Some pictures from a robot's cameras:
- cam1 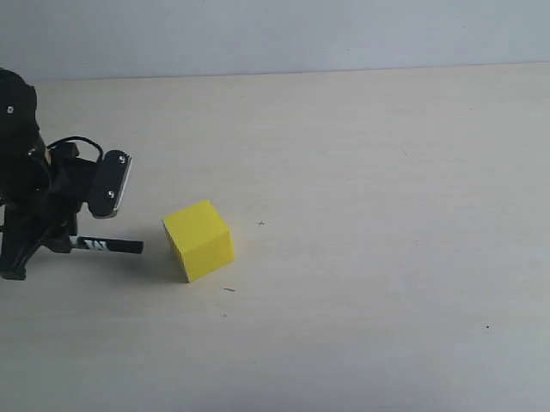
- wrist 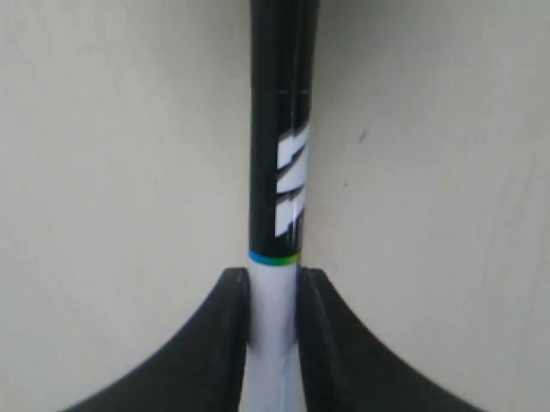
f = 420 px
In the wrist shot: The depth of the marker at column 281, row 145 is 9.8cm.
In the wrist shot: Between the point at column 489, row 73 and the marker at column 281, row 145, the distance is 6.2cm.
